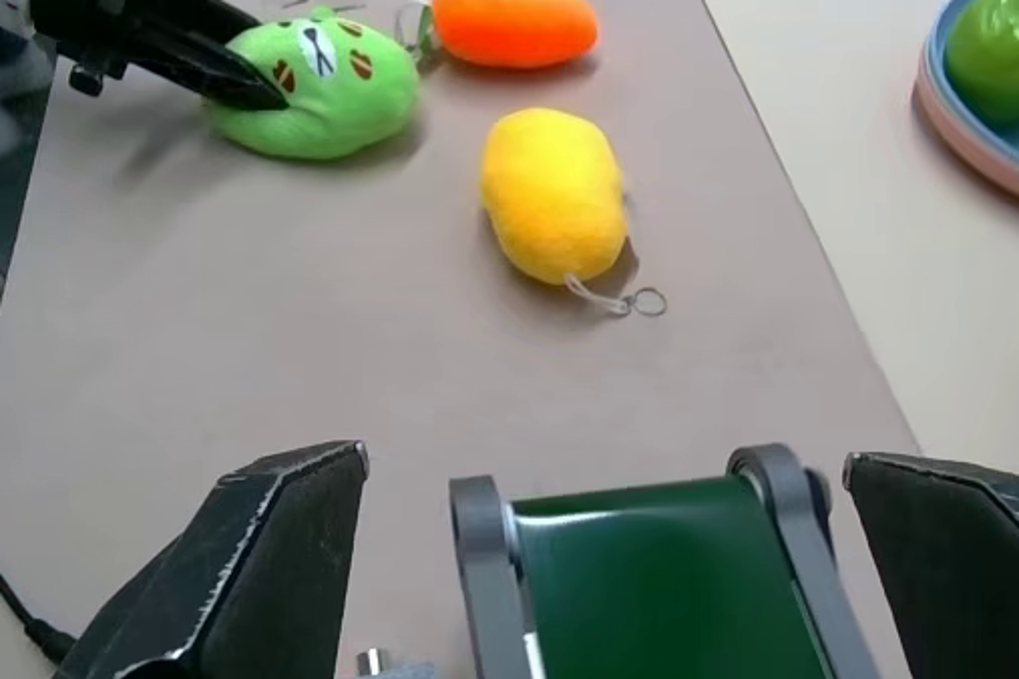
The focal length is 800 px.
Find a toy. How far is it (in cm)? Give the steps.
Pixel: (350, 85)
Edges: (259, 67), (406, 123)
Apparent size = √((406 - 259)² + (123 - 67)²) = 157 px
True size ≈ 7.3 cm
Distance from the camera = focal length × true size / apparent size = 800 × 7.3 / 157 = 37.2 cm
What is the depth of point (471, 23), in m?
0.418
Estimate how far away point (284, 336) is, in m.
0.350
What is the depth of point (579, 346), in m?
0.363
